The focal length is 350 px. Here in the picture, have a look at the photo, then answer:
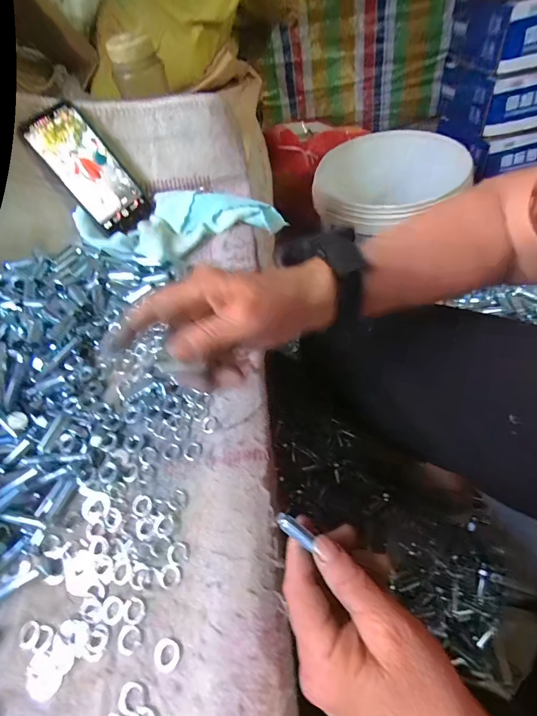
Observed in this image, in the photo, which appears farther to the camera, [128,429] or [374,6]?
[374,6]

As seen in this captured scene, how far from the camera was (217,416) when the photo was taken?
295mm

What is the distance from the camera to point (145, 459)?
0.288 meters

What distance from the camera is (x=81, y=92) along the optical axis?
2.047ft

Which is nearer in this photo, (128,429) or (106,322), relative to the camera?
(128,429)

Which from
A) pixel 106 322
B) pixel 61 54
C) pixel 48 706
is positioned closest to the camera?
pixel 48 706

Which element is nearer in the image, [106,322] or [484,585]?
[106,322]

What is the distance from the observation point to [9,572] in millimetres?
258

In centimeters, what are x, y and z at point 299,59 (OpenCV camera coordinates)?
(9.0, -87.5, 102.3)

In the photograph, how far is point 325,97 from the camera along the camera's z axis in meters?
1.094

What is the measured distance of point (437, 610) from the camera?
53.1cm

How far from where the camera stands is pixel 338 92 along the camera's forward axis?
3.520 feet

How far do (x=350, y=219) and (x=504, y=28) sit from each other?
20.67 inches

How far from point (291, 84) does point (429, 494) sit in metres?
1.195

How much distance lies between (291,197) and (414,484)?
708 millimetres

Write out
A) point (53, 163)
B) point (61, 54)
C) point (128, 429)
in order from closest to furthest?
point (128, 429) < point (53, 163) < point (61, 54)

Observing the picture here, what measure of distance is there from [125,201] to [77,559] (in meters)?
0.396

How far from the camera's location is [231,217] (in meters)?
0.427

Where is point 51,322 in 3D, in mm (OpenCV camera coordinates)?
(-221, -36, 355)

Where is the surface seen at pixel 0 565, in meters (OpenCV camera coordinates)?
(-0.193, 0.150, 0.252)

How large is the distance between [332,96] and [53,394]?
1206 millimetres

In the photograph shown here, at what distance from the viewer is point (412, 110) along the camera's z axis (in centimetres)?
107.2

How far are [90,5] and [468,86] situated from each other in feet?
2.915
